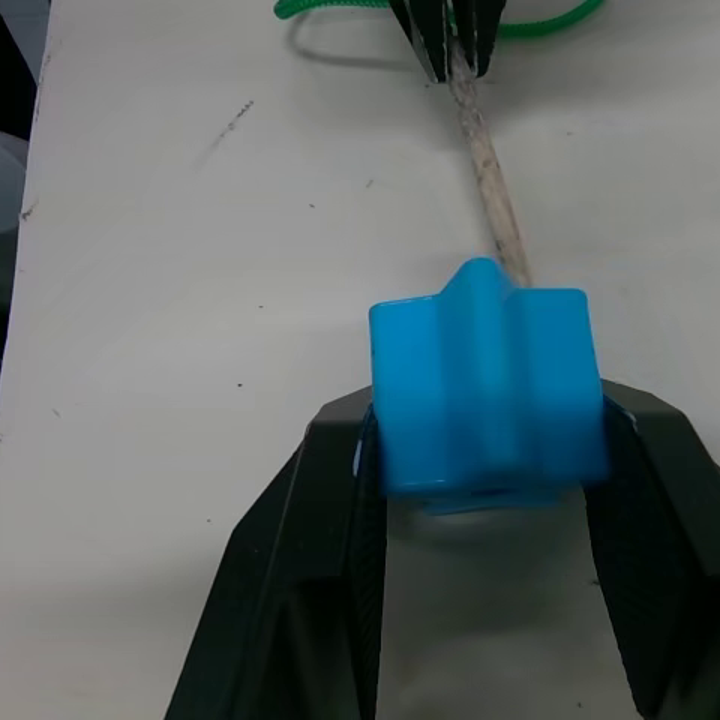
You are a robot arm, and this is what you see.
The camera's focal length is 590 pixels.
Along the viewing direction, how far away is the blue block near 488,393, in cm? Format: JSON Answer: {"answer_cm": 7}
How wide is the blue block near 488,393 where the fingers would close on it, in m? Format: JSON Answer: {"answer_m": 0.03}
